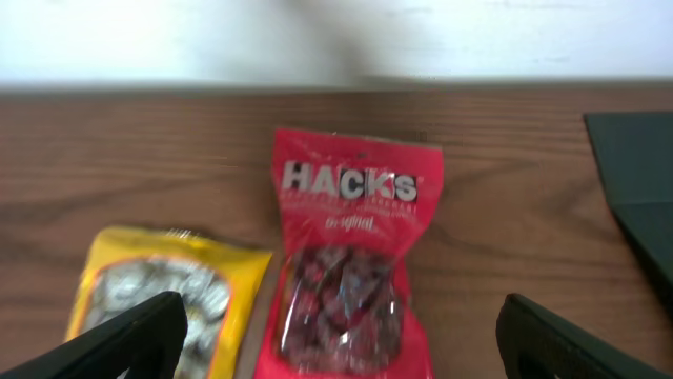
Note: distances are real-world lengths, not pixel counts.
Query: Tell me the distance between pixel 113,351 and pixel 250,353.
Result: Roughly 16.8 centimeters in a straight line.
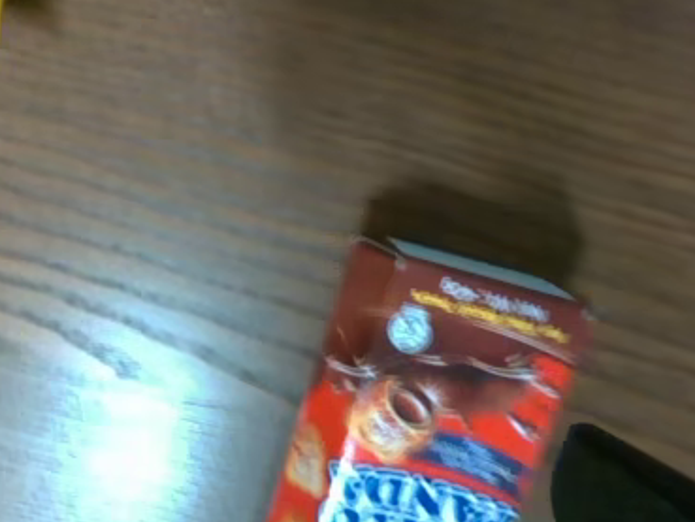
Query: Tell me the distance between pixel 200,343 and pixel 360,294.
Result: Roughly 6.9 centimeters in a straight line.
